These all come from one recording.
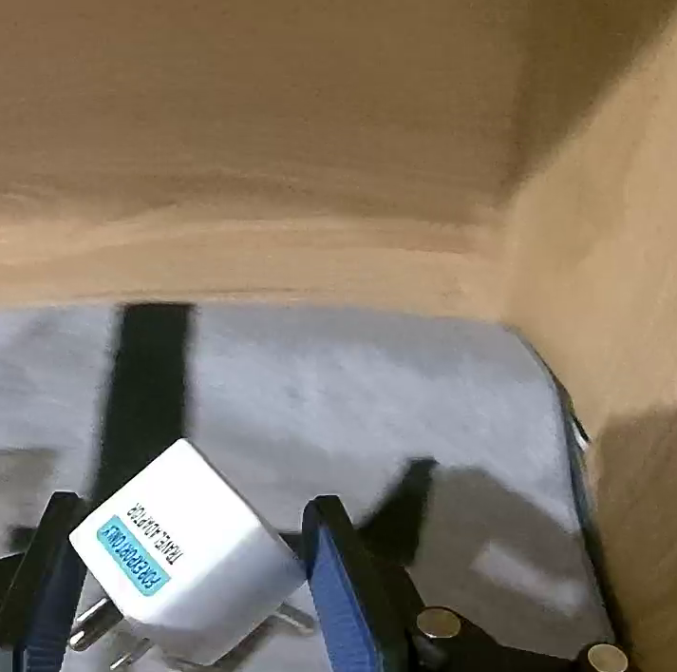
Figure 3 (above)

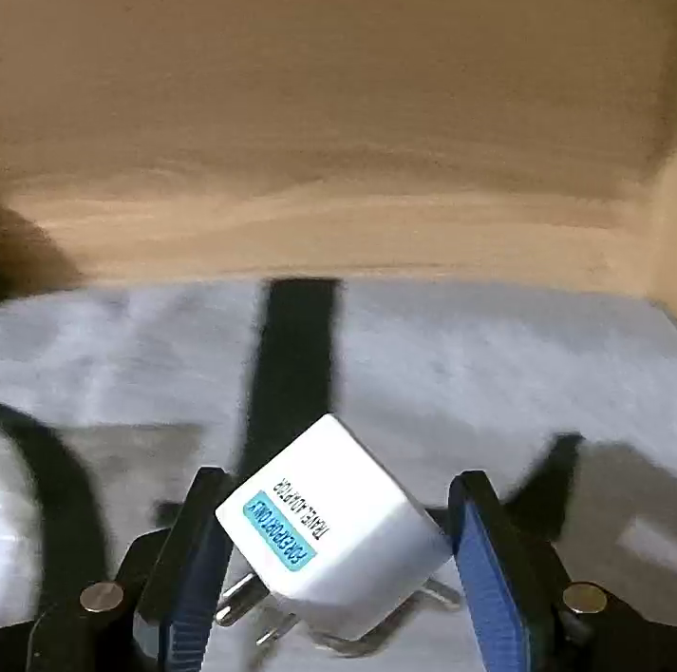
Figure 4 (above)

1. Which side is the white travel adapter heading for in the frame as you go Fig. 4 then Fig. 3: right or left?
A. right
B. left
B
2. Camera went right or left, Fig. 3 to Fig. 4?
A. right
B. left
B
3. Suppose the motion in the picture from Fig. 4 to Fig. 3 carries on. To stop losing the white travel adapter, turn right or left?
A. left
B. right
A
